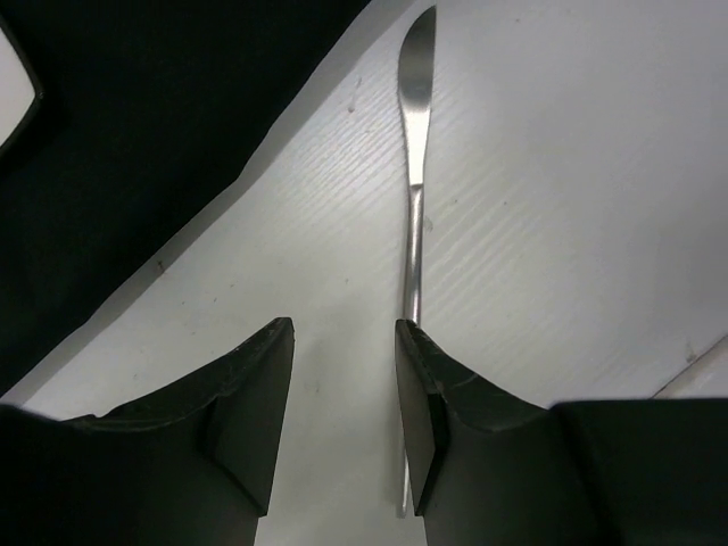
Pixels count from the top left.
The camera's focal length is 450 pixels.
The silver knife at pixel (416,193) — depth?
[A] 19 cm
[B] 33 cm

A

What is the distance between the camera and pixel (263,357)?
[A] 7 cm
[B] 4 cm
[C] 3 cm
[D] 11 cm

D

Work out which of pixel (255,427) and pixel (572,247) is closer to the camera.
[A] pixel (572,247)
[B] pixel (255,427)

B

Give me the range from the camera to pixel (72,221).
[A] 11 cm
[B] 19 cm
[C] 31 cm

B

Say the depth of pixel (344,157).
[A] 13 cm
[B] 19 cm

B

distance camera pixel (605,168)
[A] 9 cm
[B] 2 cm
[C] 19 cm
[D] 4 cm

C

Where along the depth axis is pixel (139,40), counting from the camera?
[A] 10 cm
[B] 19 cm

B

